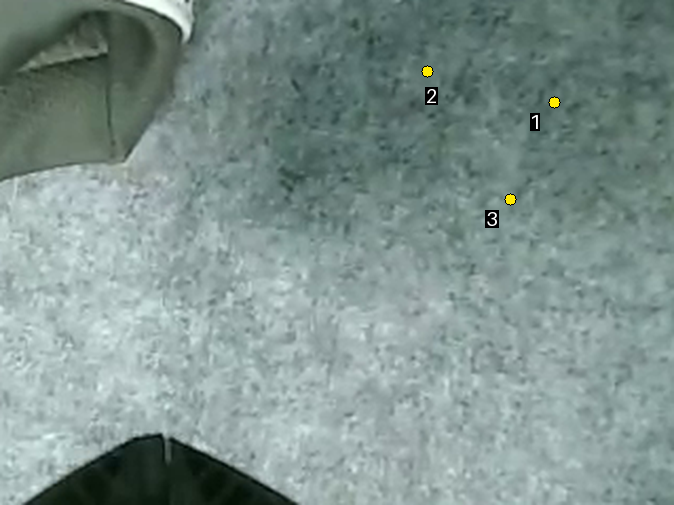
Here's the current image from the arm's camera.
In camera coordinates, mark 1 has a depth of 17 cm.
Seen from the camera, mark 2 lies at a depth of 16 cm.
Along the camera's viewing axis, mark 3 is 17 cm out.
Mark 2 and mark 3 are 3 cm apart.
